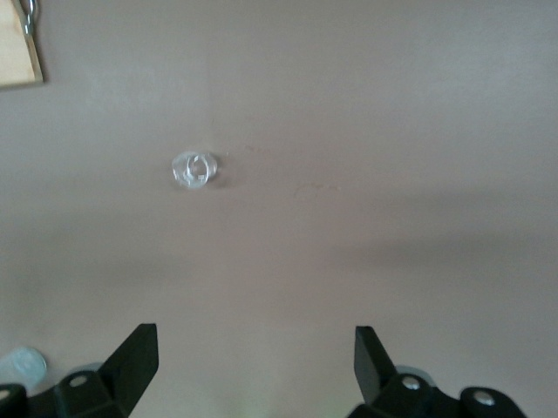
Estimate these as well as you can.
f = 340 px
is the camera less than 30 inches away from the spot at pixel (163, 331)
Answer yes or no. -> Yes.
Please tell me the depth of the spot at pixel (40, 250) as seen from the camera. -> 21.7 inches.
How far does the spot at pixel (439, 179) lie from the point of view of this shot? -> 19.7 inches.
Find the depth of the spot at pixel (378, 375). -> 4.5 inches.
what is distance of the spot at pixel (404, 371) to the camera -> 23.0 inches.
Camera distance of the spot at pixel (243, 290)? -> 21.9 inches.
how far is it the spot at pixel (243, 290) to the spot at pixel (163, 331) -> 6.4 inches.
